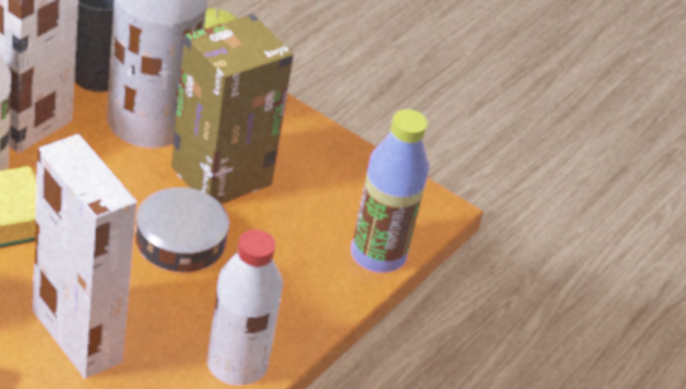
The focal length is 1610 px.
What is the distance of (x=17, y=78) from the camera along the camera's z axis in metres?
1.50

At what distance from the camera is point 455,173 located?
8.830 ft

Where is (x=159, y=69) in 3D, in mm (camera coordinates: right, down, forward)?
(-174, -118, 1525)

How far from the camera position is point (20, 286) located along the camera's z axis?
56.43 inches

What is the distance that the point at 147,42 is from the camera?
59.17 inches

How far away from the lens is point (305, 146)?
5.343ft

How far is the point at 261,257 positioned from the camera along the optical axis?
1300 millimetres

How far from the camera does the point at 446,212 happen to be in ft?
5.21

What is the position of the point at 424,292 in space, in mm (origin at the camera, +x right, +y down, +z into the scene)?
(124, 149, 2481)

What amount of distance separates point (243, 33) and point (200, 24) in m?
0.06

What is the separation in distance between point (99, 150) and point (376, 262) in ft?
0.98

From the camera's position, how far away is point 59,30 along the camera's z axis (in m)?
1.50

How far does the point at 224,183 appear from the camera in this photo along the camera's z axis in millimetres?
1529

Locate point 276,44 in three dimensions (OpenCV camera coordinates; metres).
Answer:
(-0.060, -0.137, 1.473)

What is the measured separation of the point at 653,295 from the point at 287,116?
3.518ft
